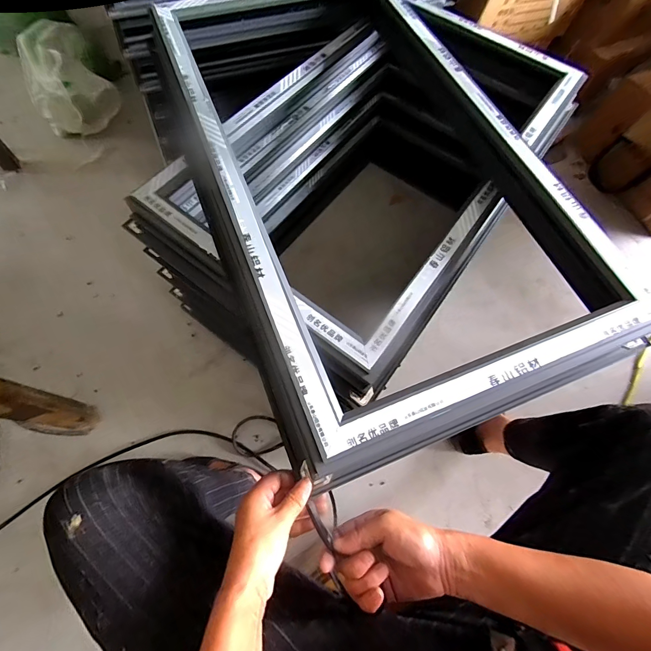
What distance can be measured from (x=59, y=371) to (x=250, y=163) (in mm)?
735

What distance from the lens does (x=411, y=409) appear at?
1.264ft

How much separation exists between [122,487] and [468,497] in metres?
0.780

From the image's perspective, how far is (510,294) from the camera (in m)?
1.089

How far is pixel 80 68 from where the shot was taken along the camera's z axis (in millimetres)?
990

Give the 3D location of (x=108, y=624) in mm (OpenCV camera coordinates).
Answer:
(-212, 290, 332)

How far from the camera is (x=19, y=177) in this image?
107.7 cm

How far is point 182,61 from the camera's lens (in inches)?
21.93

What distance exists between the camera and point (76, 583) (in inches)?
13.72

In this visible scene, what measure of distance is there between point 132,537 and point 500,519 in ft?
2.674

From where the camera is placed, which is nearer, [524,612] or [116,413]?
[524,612]

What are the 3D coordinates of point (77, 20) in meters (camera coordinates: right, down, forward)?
(-0.981, -1.205, 1.283)

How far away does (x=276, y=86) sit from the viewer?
0.668 m

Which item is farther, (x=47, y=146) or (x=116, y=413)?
(x=47, y=146)

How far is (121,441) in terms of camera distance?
83.7 cm

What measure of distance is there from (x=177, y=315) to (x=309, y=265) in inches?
16.71

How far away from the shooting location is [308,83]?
27.86 inches

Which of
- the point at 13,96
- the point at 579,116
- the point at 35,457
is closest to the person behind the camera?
the point at 35,457

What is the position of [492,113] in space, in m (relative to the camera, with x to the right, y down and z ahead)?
(0.268, -0.344, 0.570)

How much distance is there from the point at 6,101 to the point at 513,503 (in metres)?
2.126

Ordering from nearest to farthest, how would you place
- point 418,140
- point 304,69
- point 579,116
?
point 304,69 → point 418,140 → point 579,116

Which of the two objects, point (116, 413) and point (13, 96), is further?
point (13, 96)

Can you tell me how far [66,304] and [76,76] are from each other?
0.716 metres
